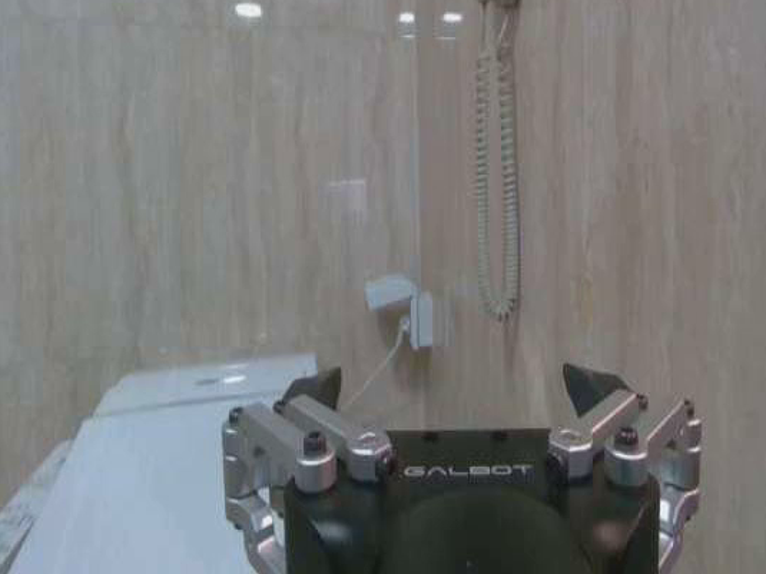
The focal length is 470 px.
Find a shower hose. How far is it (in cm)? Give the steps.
Position in the image: (500, 304)
Endpoints: (475, 163), (515, 162)
Apparent span = sqrt((515 - 475)^2 + (163 - 162)^2) = 40 px
Physical span ≈ 4.8 cm
Depth = focal length * physical span / apparent span = 470 * 4.8 / 40 = 56.4 cm
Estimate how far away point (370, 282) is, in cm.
110.9
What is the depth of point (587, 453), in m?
0.125
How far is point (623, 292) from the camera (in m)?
0.339
